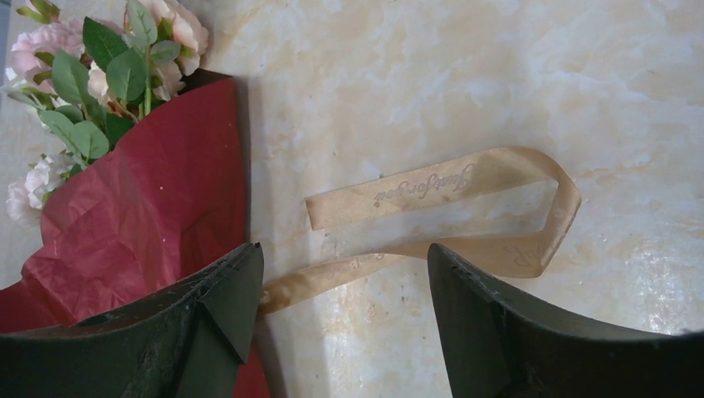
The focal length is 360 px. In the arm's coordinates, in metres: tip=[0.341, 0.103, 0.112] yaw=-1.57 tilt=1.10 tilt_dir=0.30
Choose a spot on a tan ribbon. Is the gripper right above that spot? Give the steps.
Tan ribbon: at (500, 169)
Spot straight below the gripper: (419, 253)
Gap right in the picture ~ 0.052 m
Gap up in the picture ~ 0.049 m
Picture right, in the arm's axes = (cos(yaw), sin(yaw)) = (cos(-1.57), sin(-1.57)) = (0.001, -1.000)
Picture up, in the arm's axes = (-sin(yaw), cos(yaw)) = (1.000, 0.001)
Move = gap right * picture right + gap up * picture up = 0.052 * (0.001, -1.000) + 0.049 * (1.000, 0.001) = (0.049, -0.052) m
Target = tip + move = (0.341, 0.103) + (0.049, -0.052) = (0.390, 0.051) m
Length of the move = sqrt(0.049**2 + (-0.052)**2) = 0.071 m
Lined up (within 0.02 m)? 0.071 >= 0.02, so no
